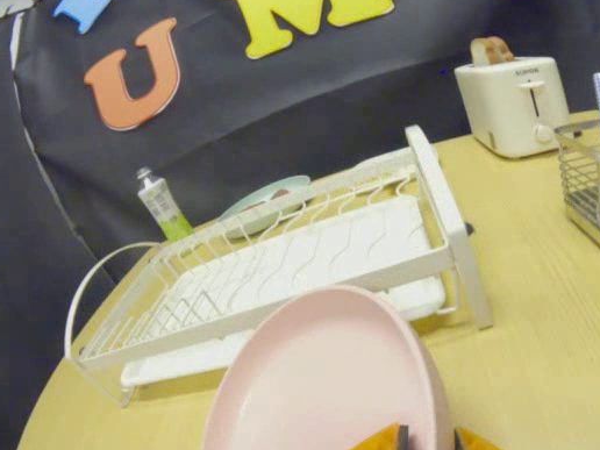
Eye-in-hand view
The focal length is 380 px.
Question: Distance from camera: which is greater, the surface at (523, 292) or the surface at (599, 401)? Format: JSON
Answer: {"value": "surface at (523, 292)"}

Question: Distance from camera: which is greater, the surface at (550, 392) or the surface at (219, 304)? Format: JSON
Answer: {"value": "surface at (219, 304)"}

Question: Distance from camera: which is greater, the surface at (133, 373) or the surface at (569, 290)? Format: JSON
Answer: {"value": "surface at (133, 373)"}

Question: Can you estimate how far the surface at (133, 373) is from the surface at (554, 319)? Give it in centimeters. Format: JSON
Answer: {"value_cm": 41.6}

Question: If I'm looking through this camera, how far away is the surface at (554, 319)? Give it in centimeters. Format: JSON
Answer: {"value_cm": 20.7}

Question: How much distance lies between the surface at (550, 392) and the surface at (219, 304), point to point? Give it in centimeters. Format: JSON
Answer: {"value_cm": 37.4}

